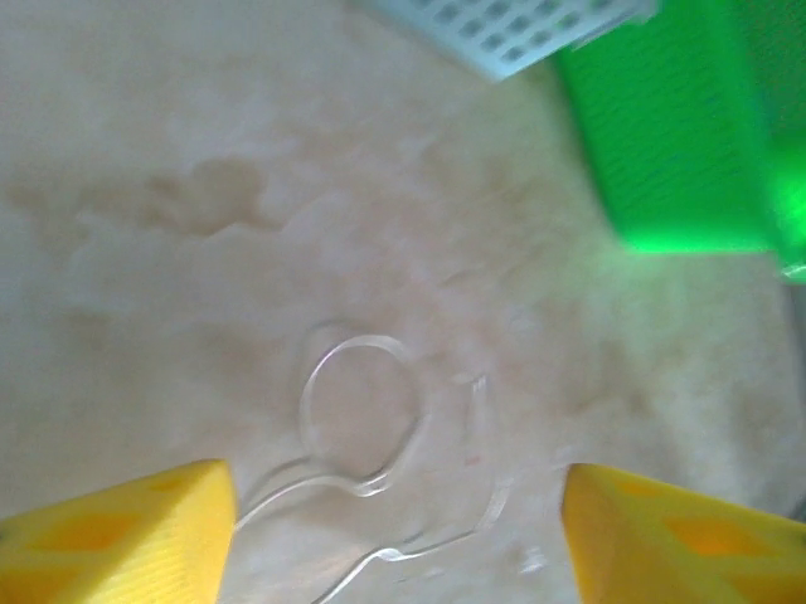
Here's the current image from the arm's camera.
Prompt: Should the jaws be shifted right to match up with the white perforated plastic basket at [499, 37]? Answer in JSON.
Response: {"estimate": true}

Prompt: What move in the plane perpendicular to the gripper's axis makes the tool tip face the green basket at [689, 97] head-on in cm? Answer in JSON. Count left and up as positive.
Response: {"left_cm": -14.3, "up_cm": 5.8}

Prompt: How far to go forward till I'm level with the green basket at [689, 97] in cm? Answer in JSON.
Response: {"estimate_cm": 19.4}

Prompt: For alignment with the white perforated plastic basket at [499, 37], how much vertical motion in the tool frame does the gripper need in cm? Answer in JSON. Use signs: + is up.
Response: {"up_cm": 8.4}

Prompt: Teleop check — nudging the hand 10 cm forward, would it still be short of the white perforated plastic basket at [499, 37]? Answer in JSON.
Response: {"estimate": true}

